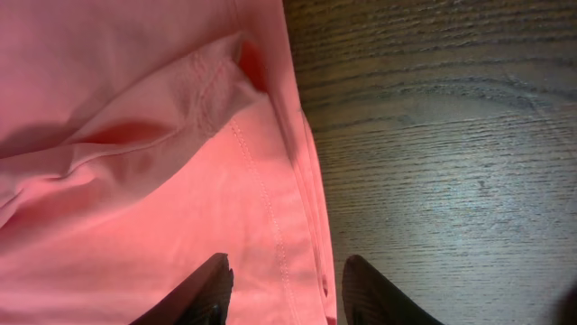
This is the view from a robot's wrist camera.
<question>Is the pointing axis of your fingers within 1 inch of the pink fabric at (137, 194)? (Y/N)</question>
<answer>N.</answer>
<question>How far off is the pink fabric from whoever took this picture?</question>
<answer>5.8 inches.</answer>
